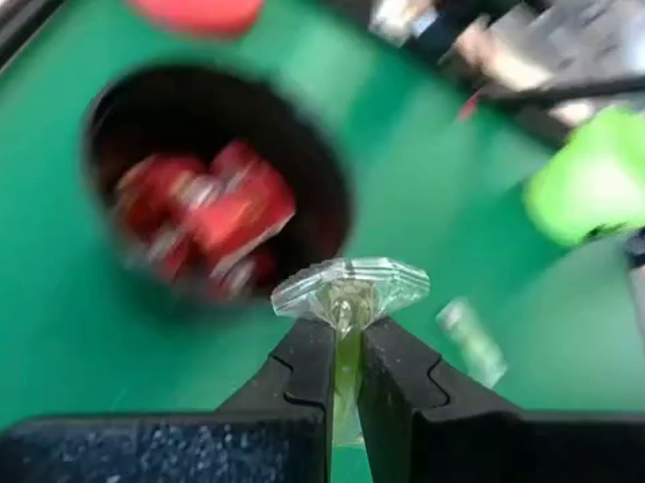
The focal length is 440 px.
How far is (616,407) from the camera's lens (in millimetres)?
464

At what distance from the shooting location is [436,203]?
474 mm

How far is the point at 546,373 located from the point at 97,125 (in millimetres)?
444

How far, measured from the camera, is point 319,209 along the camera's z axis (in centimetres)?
27.8

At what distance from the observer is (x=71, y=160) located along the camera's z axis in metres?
0.30

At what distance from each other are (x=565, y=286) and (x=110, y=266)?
487 millimetres

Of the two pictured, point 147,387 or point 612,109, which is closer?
point 147,387

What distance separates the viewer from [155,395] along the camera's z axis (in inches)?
10.31

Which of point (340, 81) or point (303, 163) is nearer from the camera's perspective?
point (303, 163)

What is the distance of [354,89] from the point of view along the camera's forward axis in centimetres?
49.7

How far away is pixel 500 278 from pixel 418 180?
13.6 centimetres

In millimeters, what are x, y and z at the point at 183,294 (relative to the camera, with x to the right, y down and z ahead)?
(-60, 23, 184)

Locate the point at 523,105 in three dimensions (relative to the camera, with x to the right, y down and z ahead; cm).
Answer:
(27.7, -18.9, 61.3)

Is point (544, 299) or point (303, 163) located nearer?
point (303, 163)

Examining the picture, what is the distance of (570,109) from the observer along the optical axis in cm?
66.1

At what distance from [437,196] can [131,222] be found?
1.077 feet

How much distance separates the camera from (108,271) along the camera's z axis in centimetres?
28.1
